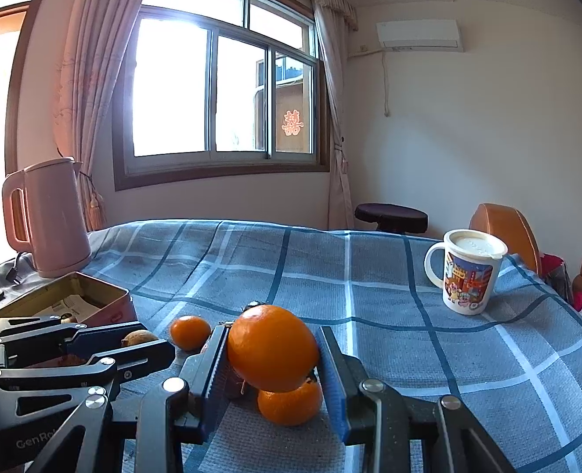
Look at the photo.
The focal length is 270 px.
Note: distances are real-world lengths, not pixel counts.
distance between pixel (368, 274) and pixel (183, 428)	38cm
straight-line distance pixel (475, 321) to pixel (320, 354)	31cm
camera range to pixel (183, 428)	6cm
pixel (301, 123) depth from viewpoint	222cm
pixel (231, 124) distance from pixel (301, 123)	78cm
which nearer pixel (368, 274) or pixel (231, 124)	Pixel (368, 274)
